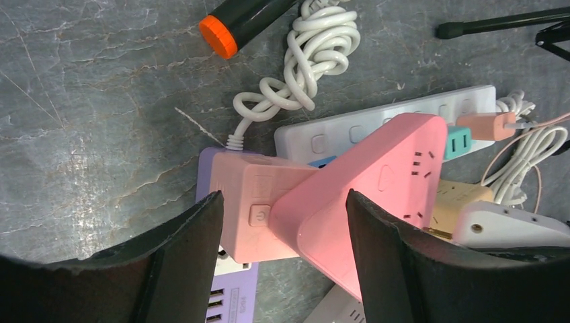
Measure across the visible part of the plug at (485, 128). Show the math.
Actual span ≈ 2.9 cm
Edges: (485, 113), (486, 140)
Apparent span = sqrt((486 - 485)^2 + (140 - 113)^2) = 27 px
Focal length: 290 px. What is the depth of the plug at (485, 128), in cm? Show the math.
Depth = focal length * actual span / apparent span = 290 * 2.9 / 27 = 31.1 cm
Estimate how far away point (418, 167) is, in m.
0.190
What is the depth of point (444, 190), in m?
0.302
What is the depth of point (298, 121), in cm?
27.9
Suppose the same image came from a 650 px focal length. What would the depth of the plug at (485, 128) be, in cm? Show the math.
Depth = focal length * actual span / apparent span = 650 * 2.9 / 27 = 69.8 cm
